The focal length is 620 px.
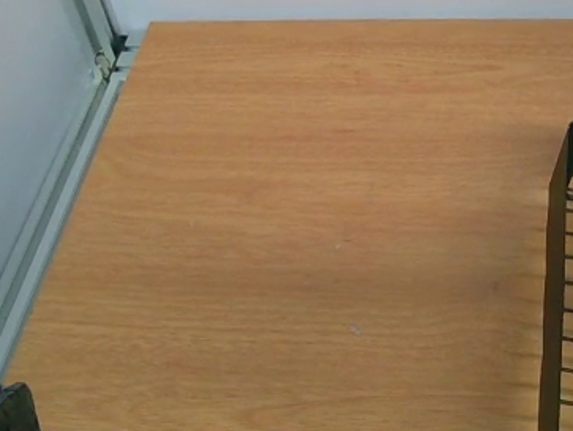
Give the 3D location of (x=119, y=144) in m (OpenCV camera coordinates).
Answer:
(-0.129, -0.055, 0.483)

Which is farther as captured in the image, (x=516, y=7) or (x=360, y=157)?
(x=516, y=7)

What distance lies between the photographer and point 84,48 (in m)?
0.578

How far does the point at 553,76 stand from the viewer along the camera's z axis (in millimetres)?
480

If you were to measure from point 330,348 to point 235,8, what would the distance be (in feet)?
1.120

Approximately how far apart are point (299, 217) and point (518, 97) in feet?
0.663

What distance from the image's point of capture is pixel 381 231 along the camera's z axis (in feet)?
1.331

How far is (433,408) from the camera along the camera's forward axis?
0.331m

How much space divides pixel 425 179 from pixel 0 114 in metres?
0.313

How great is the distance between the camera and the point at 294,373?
0.353m

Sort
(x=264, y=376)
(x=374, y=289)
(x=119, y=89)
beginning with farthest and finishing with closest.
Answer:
1. (x=119, y=89)
2. (x=374, y=289)
3. (x=264, y=376)

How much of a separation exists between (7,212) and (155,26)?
0.218 meters

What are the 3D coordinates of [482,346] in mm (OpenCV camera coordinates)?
(112, 75, 349)

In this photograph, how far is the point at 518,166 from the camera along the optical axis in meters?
0.428

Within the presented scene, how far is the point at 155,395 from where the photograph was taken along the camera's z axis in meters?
0.354

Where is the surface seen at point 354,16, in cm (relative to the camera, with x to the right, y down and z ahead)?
(6.2, -18.0, 55.3)

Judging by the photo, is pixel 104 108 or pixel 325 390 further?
pixel 104 108

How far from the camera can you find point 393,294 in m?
0.376

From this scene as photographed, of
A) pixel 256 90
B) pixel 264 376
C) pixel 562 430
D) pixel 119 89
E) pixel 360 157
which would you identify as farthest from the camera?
pixel 119 89

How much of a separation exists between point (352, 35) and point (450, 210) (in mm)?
206

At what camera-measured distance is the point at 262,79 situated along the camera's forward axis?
20.15 inches

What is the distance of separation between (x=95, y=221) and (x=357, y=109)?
211mm

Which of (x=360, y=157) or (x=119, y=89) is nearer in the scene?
(x=360, y=157)
